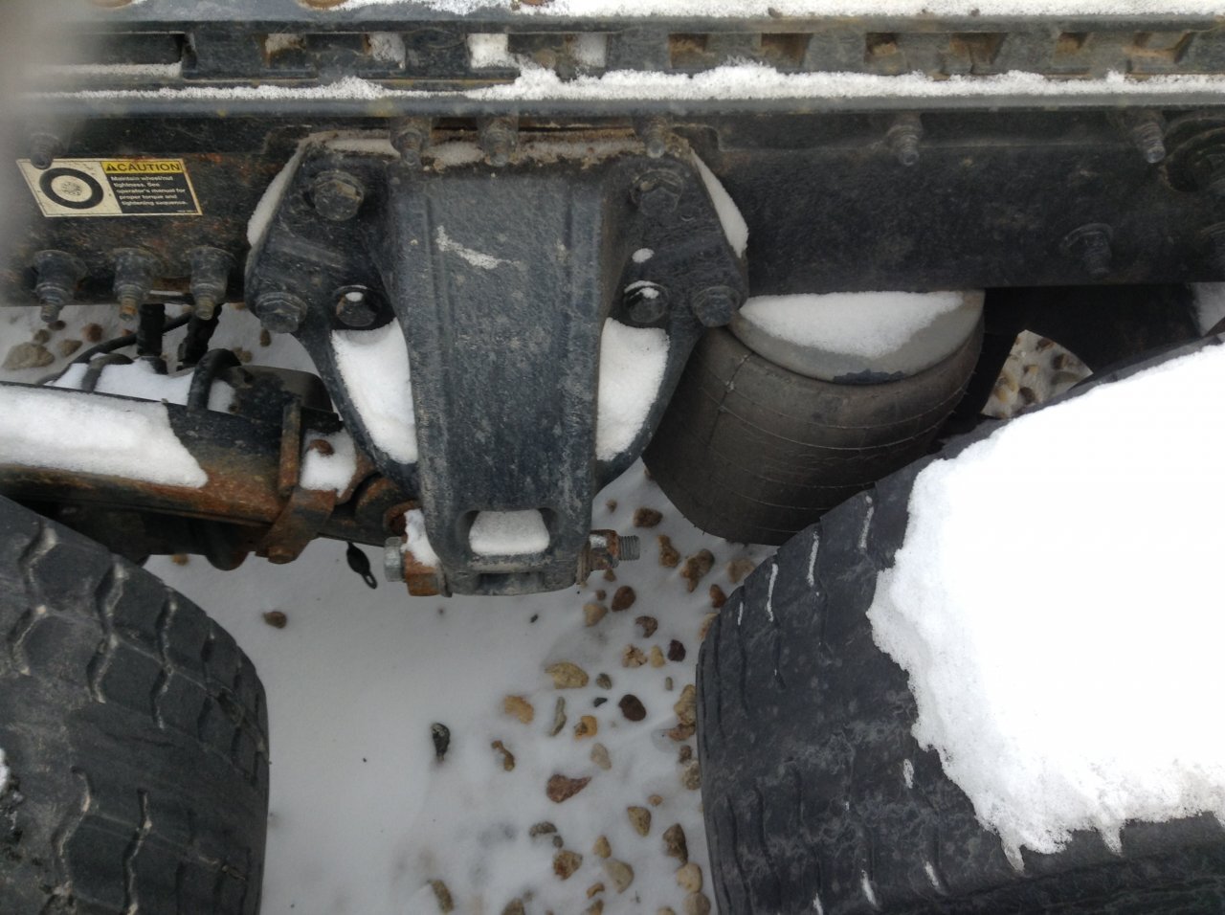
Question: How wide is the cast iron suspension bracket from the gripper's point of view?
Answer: 0.39 m

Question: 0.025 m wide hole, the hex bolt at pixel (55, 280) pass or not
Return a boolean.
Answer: false

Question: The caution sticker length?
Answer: 0.15 m

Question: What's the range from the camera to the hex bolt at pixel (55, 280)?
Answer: 1.58 m

